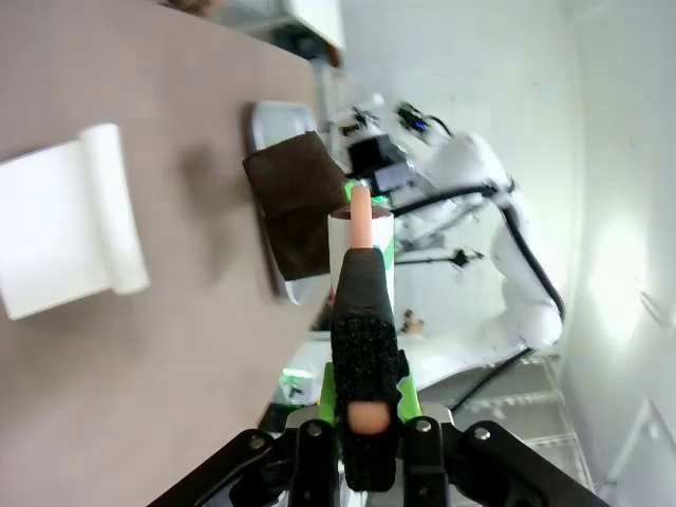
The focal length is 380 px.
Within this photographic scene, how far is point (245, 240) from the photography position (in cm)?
54.9

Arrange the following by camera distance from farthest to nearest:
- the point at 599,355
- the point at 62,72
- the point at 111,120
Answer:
the point at 599,355 > the point at 111,120 > the point at 62,72

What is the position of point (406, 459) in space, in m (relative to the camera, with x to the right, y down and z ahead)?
(0.018, 0.052, 0.089)

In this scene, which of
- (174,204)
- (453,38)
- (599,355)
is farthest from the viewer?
(453,38)

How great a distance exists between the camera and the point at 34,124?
0.210 metres

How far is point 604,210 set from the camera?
261.9 centimetres

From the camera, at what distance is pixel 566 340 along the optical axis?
139.52 inches

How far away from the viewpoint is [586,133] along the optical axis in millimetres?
2778

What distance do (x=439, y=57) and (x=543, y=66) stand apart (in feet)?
3.203

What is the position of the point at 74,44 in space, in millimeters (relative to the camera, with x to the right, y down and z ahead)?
(-227, -185, 235)

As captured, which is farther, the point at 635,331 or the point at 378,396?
the point at 635,331

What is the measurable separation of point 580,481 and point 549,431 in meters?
0.633

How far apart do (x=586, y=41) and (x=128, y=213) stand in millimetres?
3558

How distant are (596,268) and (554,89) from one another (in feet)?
5.454

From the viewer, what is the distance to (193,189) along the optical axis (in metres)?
0.427

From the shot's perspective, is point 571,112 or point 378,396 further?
point 571,112

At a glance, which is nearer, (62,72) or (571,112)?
(62,72)

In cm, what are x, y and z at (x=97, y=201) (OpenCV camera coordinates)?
(-14.8, -3.6, 20.2)

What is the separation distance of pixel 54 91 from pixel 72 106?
0.91 inches

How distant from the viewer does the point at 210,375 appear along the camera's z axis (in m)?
0.441

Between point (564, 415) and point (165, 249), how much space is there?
3.942 meters

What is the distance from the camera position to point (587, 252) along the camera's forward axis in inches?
118.43

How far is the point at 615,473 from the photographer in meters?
2.096
